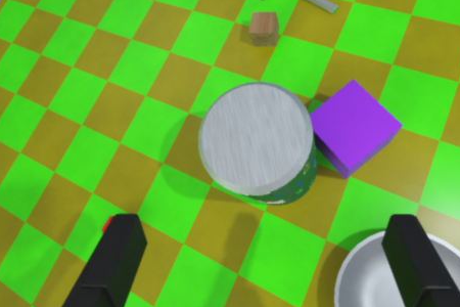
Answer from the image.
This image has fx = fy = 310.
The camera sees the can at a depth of 186 millimeters.
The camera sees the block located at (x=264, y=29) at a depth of 311 millimeters.
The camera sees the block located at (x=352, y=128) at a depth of 235 millimeters.
